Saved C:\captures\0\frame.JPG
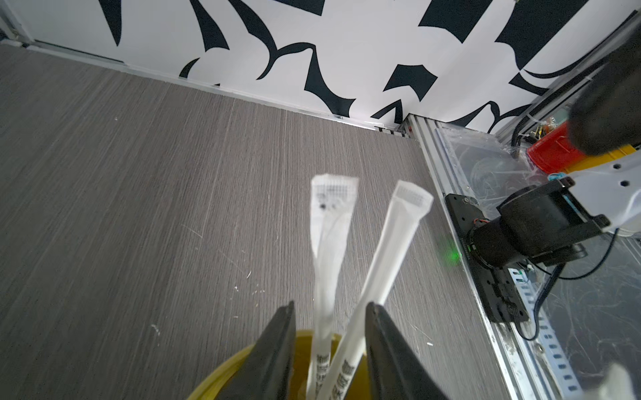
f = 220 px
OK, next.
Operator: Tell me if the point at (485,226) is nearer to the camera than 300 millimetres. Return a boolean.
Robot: False
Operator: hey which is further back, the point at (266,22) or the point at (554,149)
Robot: The point at (554,149) lies farther out.
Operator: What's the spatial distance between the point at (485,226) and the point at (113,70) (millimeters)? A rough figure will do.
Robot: I'd say 630 millimetres.
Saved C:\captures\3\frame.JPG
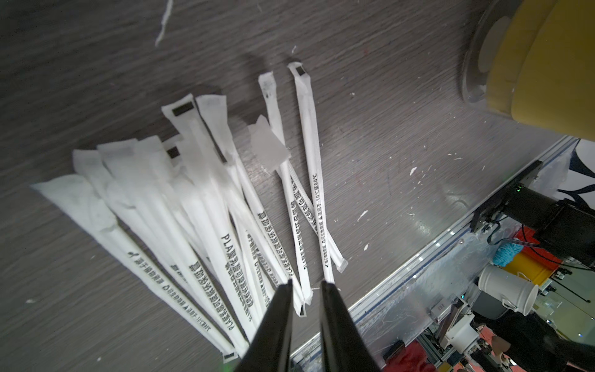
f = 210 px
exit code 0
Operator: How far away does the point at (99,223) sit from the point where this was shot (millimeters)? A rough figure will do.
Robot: About 106 millimetres from the camera.
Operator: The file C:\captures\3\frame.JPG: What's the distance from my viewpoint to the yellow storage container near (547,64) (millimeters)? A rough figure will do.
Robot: I'd estimate 145 millimetres.
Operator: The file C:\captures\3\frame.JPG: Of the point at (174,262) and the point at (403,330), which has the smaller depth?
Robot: It looks like the point at (174,262) is nearer.
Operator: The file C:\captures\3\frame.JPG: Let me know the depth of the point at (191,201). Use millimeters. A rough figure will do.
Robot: That's 117 millimetres.
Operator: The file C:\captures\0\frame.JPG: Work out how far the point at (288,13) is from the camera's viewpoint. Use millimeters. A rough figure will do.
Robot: 366 millimetres or so.
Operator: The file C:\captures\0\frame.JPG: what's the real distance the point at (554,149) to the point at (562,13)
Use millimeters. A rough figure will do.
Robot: Around 301 millimetres.
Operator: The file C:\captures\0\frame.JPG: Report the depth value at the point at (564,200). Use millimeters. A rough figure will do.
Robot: The depth is 262 millimetres.
